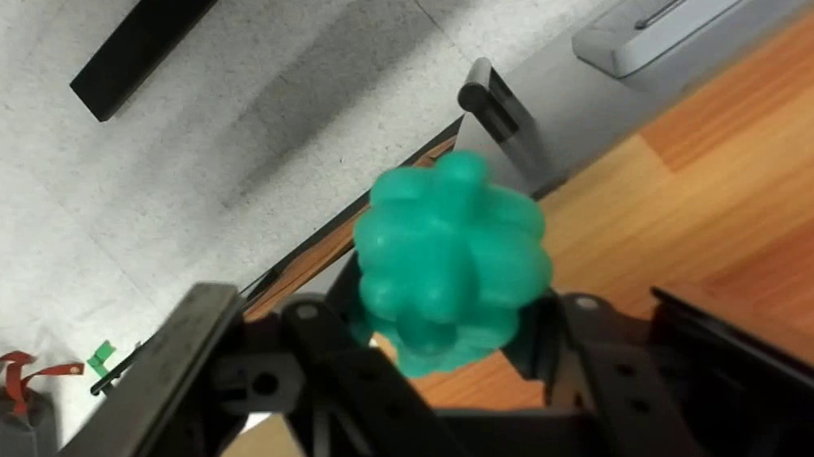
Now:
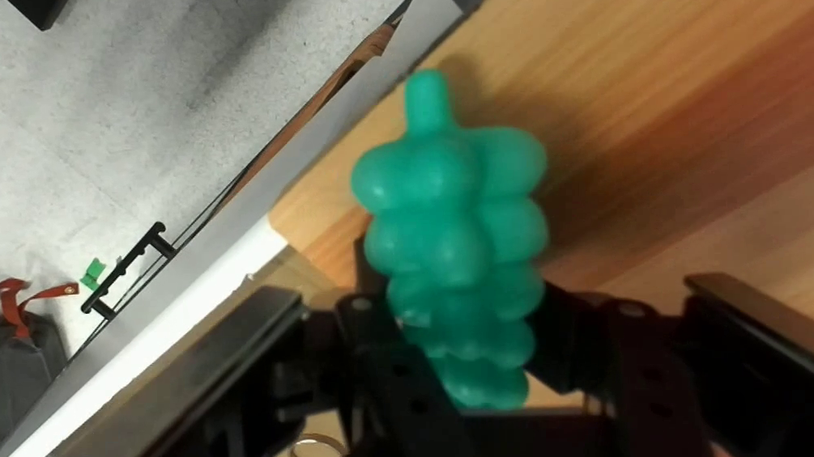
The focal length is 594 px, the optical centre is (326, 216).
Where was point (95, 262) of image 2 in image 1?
[106, 344]
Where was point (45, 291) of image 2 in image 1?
[50, 368]
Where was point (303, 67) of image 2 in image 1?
[336, 181]
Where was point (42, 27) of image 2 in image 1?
[100, 119]
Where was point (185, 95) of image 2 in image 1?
[222, 194]
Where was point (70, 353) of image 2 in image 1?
[61, 436]
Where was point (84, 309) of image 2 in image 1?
[93, 391]
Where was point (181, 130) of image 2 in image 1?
[212, 225]
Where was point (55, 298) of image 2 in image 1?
[58, 377]
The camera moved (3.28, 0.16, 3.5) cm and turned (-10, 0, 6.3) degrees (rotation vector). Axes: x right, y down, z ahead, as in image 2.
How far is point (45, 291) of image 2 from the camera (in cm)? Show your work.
Match in image 1: (50, 368)
Lens distortion: small
With the camera's turn undone = (50, 368) rotated by (10, 0, -6.3) degrees = (71, 290)
Parallax in x = 71 - 45 = 26 px
Pixels from centre = 71 - 326 = -255 px
Depth = (focal length * move right - pixels from centre * move ahead) / parallax = (594 * 3.28 - (-255) * 3.5) / 26 = (1948.32 - (-892.5)) / 26 = 2840.82 / 26 = 109.3 cm
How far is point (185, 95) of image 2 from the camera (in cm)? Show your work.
Match in image 1: (222, 194)
Lens distortion: small
With the camera's turn undone = (222, 194) rotated by (10, 0, -6.3) degrees = (212, 101)
Parallax in x = 212 - 185 = 27 px
Pixels from centre = 212 - 326 = -114 px
Depth = (focal length * move right - pixels from centre * move ahead) / parallax = (594 * 3.28 - (-114) * 3.5) / 27 = (1948.32 - (-399)) / 27 = 2347.32 / 27 = 86.9 cm
